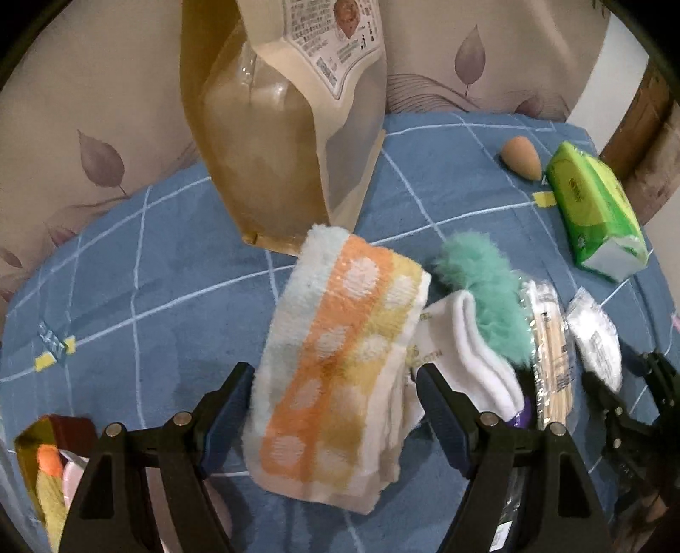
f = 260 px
Query: At what distance from the camera does pixel [471, 215] appear?
1: 0.100 m 2: 0.187 m 3: 0.350 m
Result: 2
Query: At what distance from the camera does pixel [489, 319] appear?
1: 0.077 m 2: 0.114 m
Result: 2
Query: At what distance from the camera does pixel [356, 387] appear?
1: 0.191 m 2: 0.100 m 3: 0.365 m 4: 0.695 m
Result: 2
